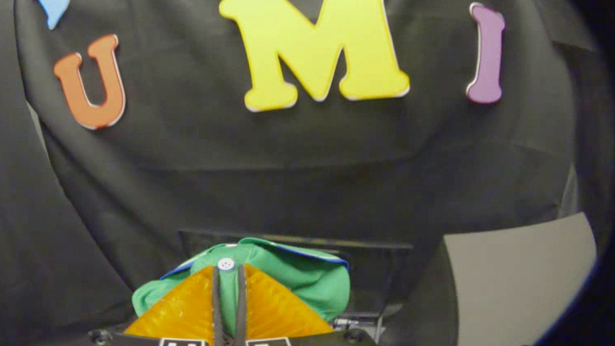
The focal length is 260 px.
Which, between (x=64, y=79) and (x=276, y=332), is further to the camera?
(x=64, y=79)

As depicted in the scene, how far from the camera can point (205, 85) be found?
0.537 m

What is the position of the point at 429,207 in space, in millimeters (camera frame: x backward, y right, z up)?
(-692, 358, -112)

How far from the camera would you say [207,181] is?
2.211 feet

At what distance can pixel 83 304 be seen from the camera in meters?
0.644

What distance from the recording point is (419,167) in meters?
0.629

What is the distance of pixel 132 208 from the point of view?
0.730m

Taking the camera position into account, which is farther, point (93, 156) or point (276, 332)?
point (93, 156)

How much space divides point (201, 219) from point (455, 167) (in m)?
0.759

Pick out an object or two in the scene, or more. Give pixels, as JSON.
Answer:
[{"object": "green garment", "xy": [311, 277]}, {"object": "small white button", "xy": [226, 264]}, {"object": "pale panel", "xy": [512, 289]}]

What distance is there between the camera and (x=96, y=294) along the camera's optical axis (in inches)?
28.05

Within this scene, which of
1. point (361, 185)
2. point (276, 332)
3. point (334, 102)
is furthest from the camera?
point (361, 185)

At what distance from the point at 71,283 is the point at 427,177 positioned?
1274mm

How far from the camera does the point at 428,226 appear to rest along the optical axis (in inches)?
28.60

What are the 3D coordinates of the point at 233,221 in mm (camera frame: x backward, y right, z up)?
(-742, -210, -165)

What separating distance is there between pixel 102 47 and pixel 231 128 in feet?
1.517

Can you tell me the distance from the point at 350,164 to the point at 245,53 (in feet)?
1.219

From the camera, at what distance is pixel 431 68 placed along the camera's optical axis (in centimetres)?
49.6
